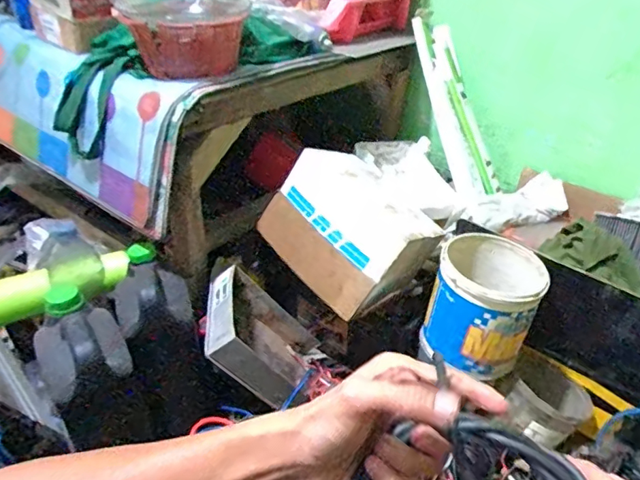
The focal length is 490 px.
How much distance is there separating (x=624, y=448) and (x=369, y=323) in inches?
20.15

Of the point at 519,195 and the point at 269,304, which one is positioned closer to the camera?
the point at 269,304

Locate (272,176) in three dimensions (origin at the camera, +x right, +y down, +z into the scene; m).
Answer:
(-0.100, -0.140, 1.081)

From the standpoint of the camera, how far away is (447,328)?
0.83 m

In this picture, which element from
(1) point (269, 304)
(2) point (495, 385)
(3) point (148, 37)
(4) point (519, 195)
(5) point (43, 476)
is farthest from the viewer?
(4) point (519, 195)

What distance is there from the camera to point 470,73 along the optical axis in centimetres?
119.5

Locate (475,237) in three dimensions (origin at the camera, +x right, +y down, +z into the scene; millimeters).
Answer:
(295, -4, 903)

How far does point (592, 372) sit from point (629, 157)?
1.905 ft

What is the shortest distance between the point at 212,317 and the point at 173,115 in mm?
337

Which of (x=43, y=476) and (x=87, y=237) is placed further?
(x=87, y=237)

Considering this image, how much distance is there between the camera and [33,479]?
303 millimetres

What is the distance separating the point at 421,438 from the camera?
1.029ft

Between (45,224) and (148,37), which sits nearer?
(148,37)

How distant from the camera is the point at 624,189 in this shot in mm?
1167

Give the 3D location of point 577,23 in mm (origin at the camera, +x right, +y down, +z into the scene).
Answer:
(604, -506, 1076)

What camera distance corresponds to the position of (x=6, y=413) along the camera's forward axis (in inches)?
27.77

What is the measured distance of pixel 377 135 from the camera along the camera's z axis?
1255 millimetres

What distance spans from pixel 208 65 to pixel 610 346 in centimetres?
85.7

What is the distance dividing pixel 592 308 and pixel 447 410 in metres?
0.72

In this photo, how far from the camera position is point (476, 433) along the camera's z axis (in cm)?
30.8

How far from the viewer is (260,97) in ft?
2.86

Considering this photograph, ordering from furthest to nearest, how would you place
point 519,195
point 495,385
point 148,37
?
point 519,195 > point 495,385 > point 148,37

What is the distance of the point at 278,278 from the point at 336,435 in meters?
0.79
